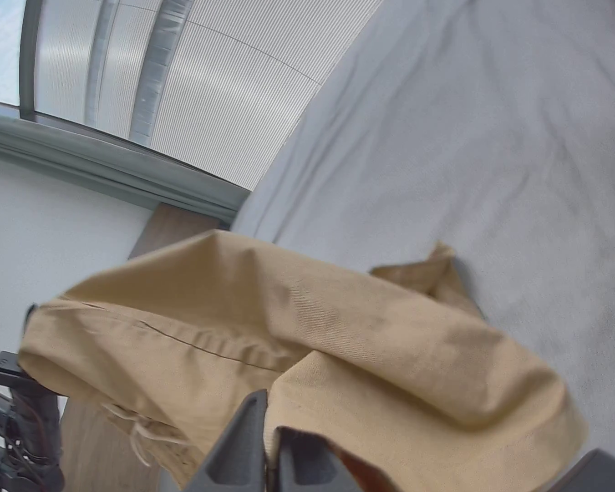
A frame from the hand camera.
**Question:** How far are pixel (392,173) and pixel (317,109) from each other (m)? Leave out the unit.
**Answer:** 0.582

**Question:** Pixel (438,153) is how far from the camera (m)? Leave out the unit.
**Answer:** 0.263

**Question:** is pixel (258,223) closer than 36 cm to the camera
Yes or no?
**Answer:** No

